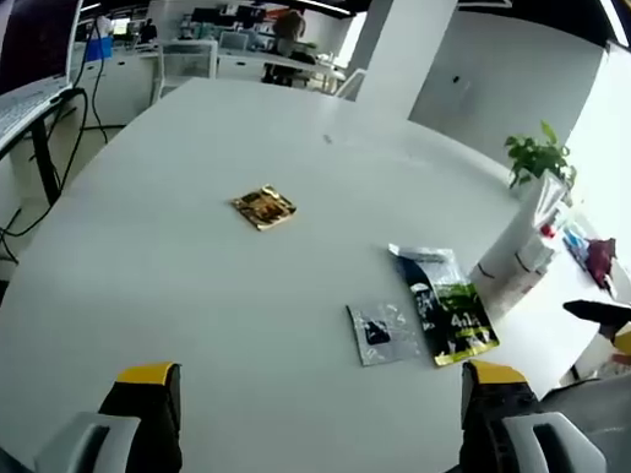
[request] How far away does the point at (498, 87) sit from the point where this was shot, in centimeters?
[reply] Around 205.7 cm.
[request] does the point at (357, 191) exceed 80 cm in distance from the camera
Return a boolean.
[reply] False
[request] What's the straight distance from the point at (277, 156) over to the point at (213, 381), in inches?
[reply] Around 14.3 in.
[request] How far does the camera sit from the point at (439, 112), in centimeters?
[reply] Around 292.3 cm.
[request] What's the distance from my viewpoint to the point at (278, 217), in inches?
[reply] Around 11.9 in.
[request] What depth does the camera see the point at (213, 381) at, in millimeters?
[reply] Around 153 mm.
